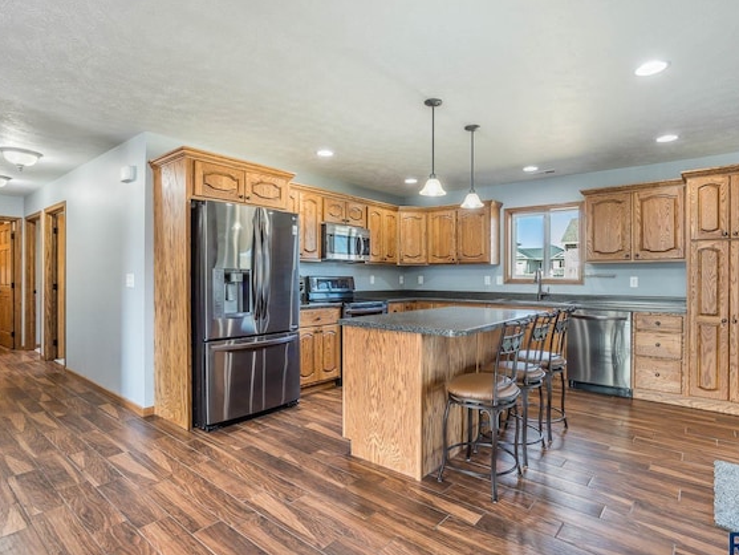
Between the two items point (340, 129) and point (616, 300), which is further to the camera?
point (616, 300)

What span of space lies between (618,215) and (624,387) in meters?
1.85

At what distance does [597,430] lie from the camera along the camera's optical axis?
3271 mm

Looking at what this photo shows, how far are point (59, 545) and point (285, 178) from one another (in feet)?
10.2

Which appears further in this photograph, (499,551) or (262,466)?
(262,466)

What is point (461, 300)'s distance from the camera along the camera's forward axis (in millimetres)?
5591

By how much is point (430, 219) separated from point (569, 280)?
2079mm

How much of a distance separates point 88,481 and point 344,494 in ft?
5.15

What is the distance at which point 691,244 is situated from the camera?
386 centimetres

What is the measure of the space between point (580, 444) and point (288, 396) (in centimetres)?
249

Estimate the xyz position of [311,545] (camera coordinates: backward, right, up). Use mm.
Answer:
(-1950, -268, -1235)

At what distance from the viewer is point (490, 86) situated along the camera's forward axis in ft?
9.22

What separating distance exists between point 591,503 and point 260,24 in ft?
10.1

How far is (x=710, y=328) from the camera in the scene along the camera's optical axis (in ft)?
12.3

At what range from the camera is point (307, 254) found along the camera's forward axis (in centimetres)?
487

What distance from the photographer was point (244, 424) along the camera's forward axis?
3573 mm

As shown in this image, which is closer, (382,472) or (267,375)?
(382,472)

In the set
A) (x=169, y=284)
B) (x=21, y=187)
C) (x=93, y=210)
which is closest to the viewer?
(x=169, y=284)

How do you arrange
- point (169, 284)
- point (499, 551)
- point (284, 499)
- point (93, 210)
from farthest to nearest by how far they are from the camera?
point (93, 210) → point (169, 284) → point (284, 499) → point (499, 551)

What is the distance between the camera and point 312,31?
221 centimetres

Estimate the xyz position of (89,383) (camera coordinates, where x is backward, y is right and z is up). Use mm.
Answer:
(-4733, -3075, -1159)

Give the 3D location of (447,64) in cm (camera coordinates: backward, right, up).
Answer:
(-253, 48, 129)

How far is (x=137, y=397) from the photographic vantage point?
3.86 m
